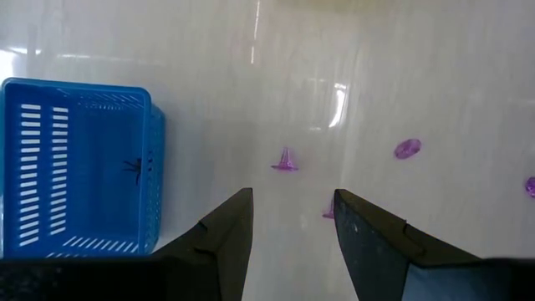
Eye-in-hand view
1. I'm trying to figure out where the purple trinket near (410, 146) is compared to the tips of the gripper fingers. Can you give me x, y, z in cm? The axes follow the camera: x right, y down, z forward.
11.8, -2.5, 13.6
